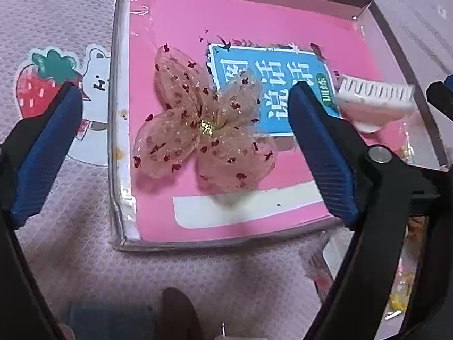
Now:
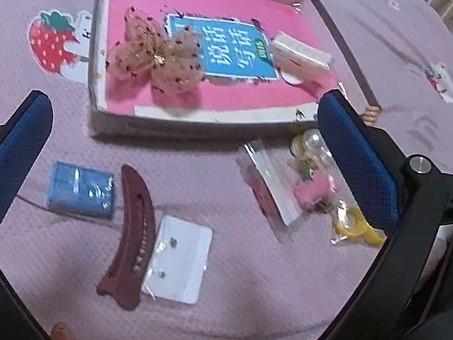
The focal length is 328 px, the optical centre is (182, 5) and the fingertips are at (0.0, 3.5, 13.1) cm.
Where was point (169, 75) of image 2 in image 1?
[224, 160]
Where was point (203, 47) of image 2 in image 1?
[258, 94]
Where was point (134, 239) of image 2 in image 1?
out of view
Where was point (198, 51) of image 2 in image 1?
[258, 112]
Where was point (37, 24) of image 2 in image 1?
[27, 73]
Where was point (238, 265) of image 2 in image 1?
out of view
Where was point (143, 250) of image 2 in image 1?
out of view
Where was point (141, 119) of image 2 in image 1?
[187, 233]
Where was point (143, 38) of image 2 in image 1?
[184, 99]
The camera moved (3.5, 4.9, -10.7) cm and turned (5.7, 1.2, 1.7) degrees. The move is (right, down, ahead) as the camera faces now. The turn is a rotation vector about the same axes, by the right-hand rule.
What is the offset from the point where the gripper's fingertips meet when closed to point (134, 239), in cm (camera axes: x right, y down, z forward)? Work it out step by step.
In image 1: out of view, so can't triangulate
Estimated depth: about 17.3 cm
Right of the camera: about -3.1 cm
Down from the camera: about 15.3 cm
From the fingertips = (right, down, depth) - fingertips = (-3.1, 15.3, 17.3) - (0.0, 3.5, 13.1) = (-3.1, 11.8, 4.2) cm
Would closing now pinch that exact spot? no
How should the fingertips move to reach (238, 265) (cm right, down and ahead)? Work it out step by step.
In image 1: out of view, so can't triangulate
Estimated depth: about 18.6 cm
Right of the camera: about 4.2 cm
Down from the camera: about 19.5 cm
From the fingertips = (right, down, depth) - fingertips = (4.2, 19.5, 18.6) - (0.0, 3.5, 13.1) = (4.2, 16.0, 5.5) cm
Would closing now pinch that exact spot? no
